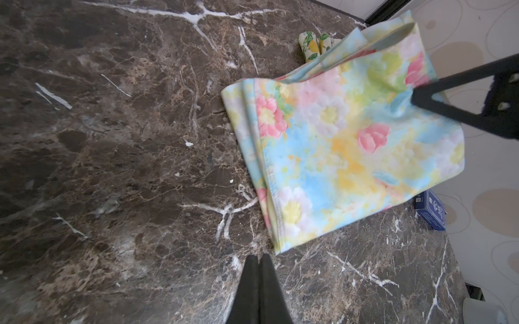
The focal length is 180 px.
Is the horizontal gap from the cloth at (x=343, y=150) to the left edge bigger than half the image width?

yes

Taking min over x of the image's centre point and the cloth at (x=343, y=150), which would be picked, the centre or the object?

the centre

